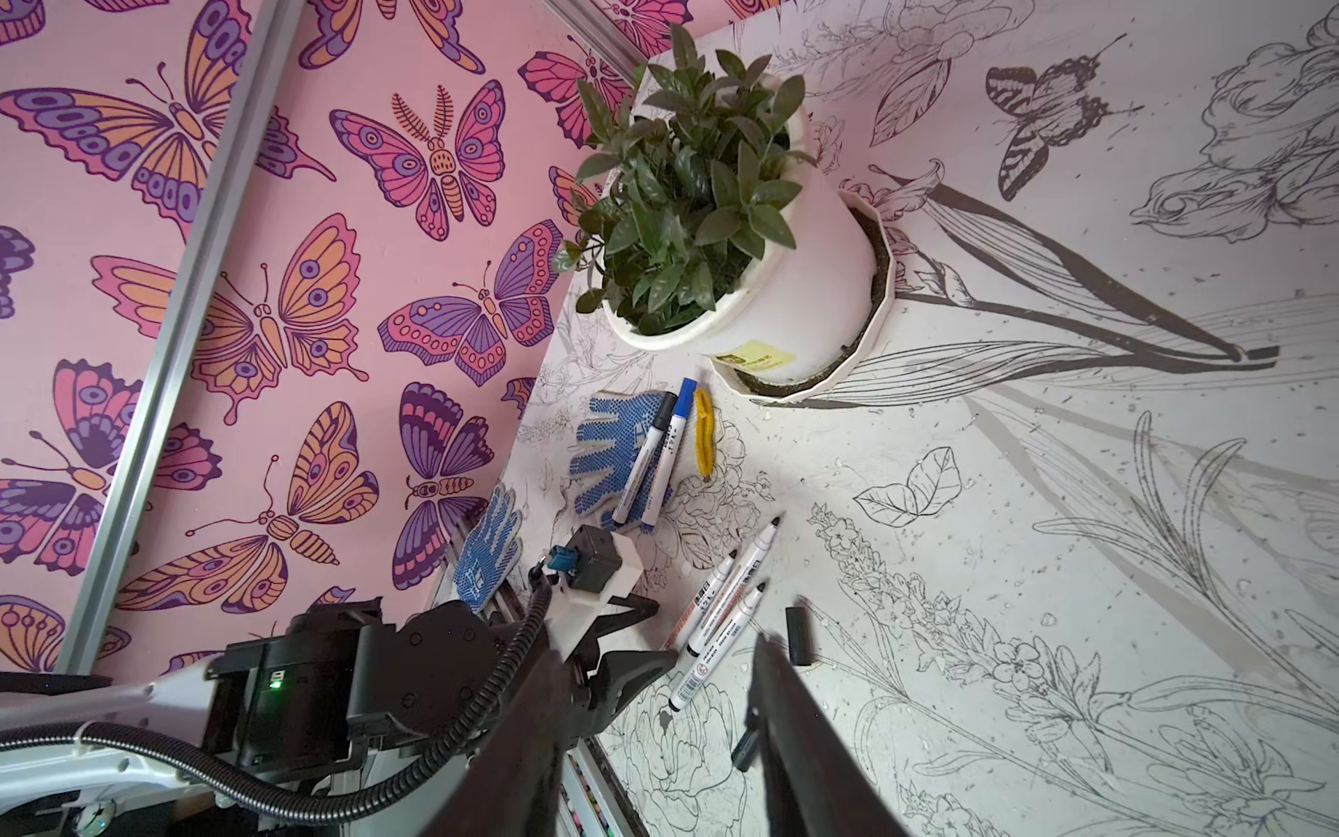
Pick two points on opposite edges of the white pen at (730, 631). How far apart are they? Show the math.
Real size ~ 12.5 cm
Edge pixels: (672, 709), (766, 583)
Apparent size = sqrt((766 - 672)**2 + (709 - 583)**2) = 157 px
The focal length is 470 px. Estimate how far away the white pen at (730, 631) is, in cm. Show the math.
Depth = focal length * real size / apparent size = 470 * 12.5 / 157 = 37.4 cm
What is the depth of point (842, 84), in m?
0.409
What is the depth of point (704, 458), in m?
0.417
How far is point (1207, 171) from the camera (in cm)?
23.2
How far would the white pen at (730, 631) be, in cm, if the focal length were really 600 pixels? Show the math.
Depth = focal length * real size / apparent size = 600 * 12.5 / 157 = 47.8 cm
